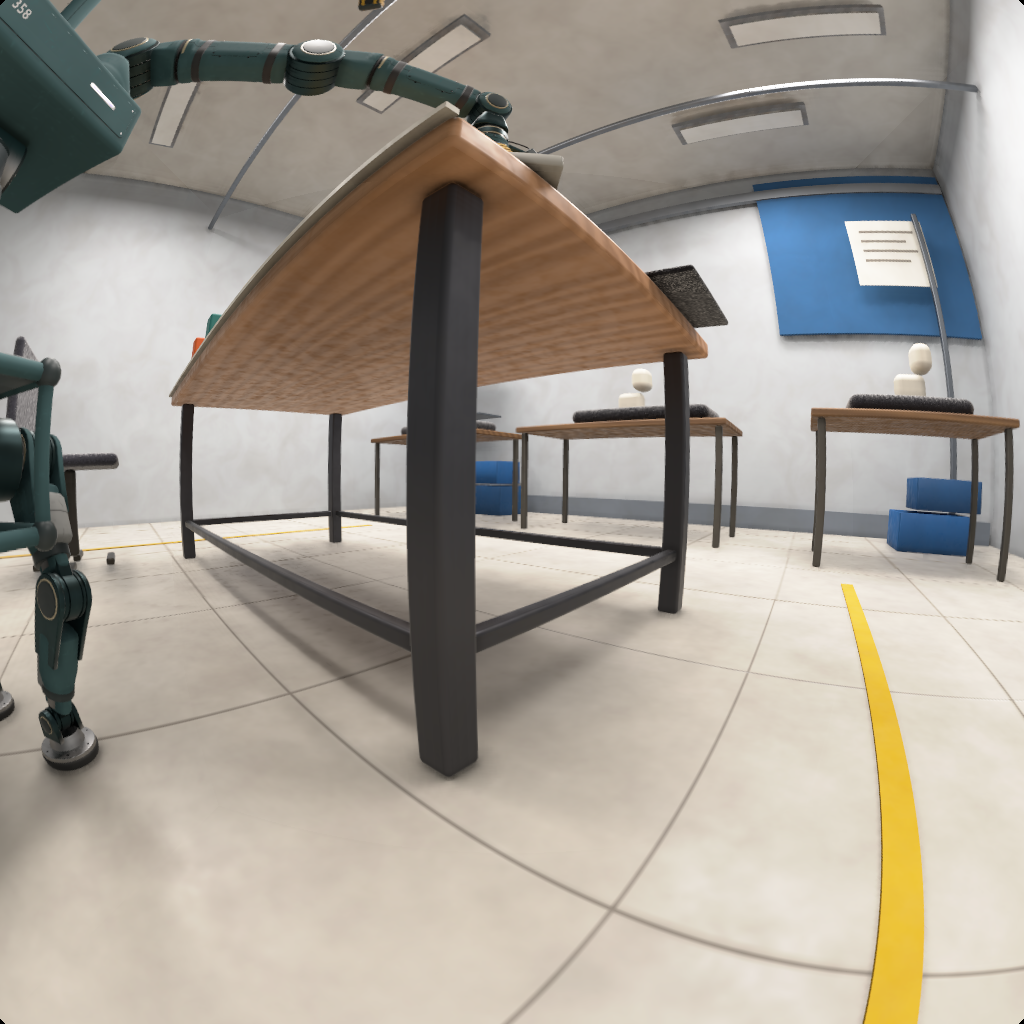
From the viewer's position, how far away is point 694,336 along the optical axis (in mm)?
977

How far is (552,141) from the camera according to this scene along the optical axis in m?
2.746

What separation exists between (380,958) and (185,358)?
4378 millimetres

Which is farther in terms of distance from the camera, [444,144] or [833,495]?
[833,495]

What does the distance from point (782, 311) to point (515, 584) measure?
319.9 cm

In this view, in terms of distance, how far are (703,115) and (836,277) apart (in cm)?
168.0

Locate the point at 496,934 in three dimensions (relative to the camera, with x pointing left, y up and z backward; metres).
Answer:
(0.013, -0.347, -0.236)

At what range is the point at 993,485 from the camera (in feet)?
5.994

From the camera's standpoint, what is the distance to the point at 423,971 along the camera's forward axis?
0.192 meters

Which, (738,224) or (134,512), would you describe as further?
(738,224)

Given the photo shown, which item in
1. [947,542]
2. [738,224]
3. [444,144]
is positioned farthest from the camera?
[738,224]

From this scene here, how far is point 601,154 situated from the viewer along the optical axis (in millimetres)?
2874

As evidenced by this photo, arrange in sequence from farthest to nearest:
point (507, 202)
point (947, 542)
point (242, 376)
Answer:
1. point (947, 542)
2. point (242, 376)
3. point (507, 202)

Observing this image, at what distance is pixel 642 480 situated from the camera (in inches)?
150.70

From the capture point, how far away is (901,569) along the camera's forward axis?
1455 mm

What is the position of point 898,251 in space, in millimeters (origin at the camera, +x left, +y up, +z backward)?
(-2991, 2016, -1958)

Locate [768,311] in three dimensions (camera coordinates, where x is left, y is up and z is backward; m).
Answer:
(-2.161, 1.689, -2.946)

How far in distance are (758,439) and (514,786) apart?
3484 mm

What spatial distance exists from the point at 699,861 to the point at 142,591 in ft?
5.305

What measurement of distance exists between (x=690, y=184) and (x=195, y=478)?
5433 millimetres

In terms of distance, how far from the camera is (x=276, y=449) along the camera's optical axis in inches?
152.03

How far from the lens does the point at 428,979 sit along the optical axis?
7.25 inches

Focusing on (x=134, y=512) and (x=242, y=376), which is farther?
(x=134, y=512)
